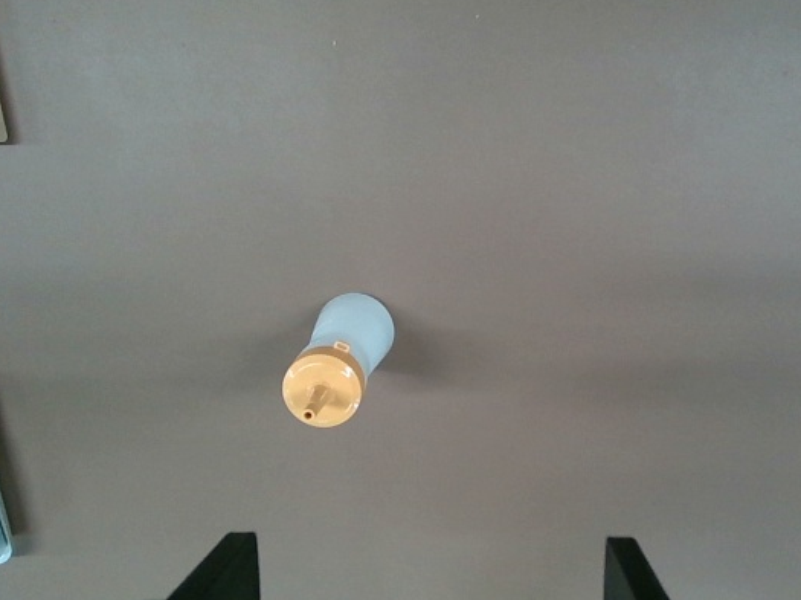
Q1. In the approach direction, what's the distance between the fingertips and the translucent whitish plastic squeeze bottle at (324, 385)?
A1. 233 mm

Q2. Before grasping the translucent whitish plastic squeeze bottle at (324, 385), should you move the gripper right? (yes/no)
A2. no

